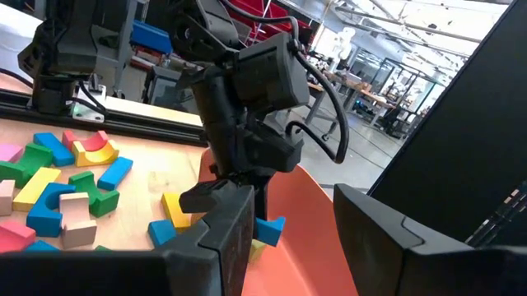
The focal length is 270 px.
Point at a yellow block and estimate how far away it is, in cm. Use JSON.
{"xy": [46, 175], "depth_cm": 34.6}
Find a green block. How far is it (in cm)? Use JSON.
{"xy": [103, 201], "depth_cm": 34.1}
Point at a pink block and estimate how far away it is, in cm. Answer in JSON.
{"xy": [11, 151], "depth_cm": 35.9}
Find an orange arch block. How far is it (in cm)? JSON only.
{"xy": [103, 156], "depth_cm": 43.5}
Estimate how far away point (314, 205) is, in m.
0.415
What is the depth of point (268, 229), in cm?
33.3
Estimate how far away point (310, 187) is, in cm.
42.8
